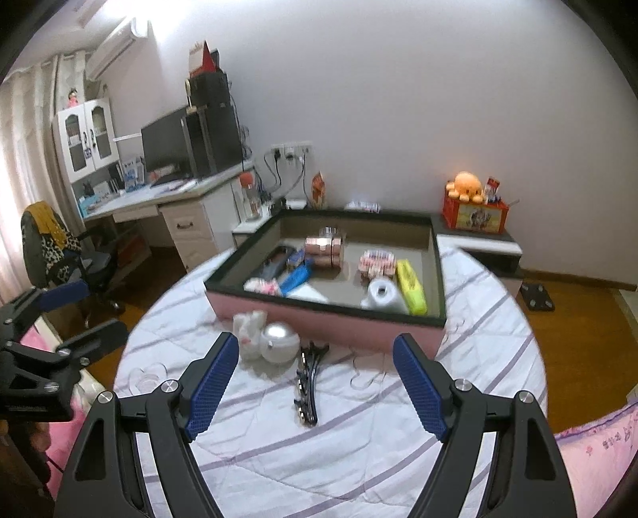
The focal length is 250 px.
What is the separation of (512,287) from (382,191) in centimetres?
85.4

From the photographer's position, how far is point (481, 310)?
0.257m

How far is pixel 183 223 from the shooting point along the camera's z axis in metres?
1.044

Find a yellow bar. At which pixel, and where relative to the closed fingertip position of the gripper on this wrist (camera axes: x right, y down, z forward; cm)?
[413, 287], offset (12.2, -1.9, 15.9)

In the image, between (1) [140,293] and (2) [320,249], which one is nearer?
(2) [320,249]

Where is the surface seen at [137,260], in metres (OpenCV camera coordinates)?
(-1.703, -0.122, 1.922)

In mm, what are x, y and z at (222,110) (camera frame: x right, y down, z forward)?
(-477, -842, 1006)

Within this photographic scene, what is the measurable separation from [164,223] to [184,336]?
2.021 metres

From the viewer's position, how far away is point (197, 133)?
0.957 metres

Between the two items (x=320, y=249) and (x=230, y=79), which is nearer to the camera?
(x=320, y=249)

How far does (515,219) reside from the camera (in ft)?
3.511

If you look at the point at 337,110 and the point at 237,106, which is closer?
the point at 337,110

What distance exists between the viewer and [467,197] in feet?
3.064

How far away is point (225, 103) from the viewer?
1.014m

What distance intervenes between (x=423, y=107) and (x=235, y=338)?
1.300 m

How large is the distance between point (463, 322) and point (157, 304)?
441 millimetres

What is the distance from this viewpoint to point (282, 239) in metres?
0.455

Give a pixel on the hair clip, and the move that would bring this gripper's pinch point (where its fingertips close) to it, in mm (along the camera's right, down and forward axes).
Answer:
(307, 383), offset (-7, 65, 83)

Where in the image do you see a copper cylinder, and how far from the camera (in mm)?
(325, 247), 335 mm

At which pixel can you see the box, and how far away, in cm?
(331,315), 23.1 cm

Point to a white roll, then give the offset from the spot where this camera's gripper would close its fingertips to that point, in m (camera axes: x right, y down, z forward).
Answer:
[381,295], offset (0.064, -0.015, 0.105)

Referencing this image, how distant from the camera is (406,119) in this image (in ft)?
3.225
